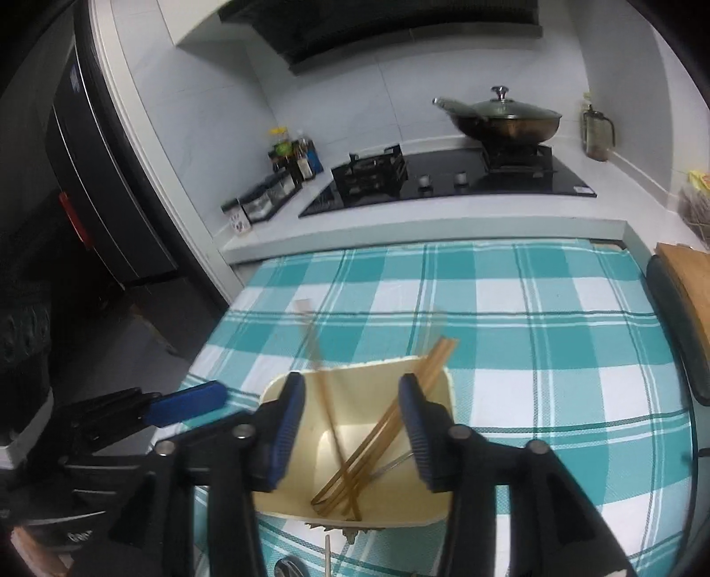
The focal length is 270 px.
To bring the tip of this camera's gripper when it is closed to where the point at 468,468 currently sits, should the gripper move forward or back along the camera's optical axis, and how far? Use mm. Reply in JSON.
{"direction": "back", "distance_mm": 66}

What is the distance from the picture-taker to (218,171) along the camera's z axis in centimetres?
70.0

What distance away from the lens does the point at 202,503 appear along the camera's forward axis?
265mm

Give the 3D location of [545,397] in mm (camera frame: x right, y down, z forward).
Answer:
(225, 105, 245)

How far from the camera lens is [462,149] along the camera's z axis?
758 mm

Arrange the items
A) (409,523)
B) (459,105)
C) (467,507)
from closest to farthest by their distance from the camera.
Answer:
1. (467,507)
2. (409,523)
3. (459,105)

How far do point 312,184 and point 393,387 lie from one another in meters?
0.87

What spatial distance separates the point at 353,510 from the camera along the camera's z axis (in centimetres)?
22.2

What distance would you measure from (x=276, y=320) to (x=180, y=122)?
2.160 feet

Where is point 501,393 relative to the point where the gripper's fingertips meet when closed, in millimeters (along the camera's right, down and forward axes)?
(175, 64, 144)

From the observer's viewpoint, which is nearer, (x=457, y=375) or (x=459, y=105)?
(x=457, y=375)

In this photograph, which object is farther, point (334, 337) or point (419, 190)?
point (419, 190)

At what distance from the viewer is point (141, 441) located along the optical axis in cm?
122.9

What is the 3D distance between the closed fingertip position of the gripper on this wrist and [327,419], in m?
0.20

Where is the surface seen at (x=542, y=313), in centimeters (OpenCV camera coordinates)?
(27.6, 0.9, 32.2)

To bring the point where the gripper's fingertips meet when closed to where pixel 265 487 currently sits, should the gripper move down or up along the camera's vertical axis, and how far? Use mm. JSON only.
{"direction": "down", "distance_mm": 19}

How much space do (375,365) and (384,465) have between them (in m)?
0.13

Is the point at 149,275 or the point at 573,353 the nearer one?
the point at 573,353

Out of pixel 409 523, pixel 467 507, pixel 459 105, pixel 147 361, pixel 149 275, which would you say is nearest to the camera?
pixel 467 507

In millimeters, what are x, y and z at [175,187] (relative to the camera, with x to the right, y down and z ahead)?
(-466, -319, 566)

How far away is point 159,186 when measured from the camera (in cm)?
52.7

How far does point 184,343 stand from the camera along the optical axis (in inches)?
51.42

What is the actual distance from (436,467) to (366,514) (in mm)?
227

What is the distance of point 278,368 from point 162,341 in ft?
6.11

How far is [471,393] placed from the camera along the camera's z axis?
0.29 meters

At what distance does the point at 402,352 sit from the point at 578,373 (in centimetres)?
24.5

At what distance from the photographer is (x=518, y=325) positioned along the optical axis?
1.071 ft
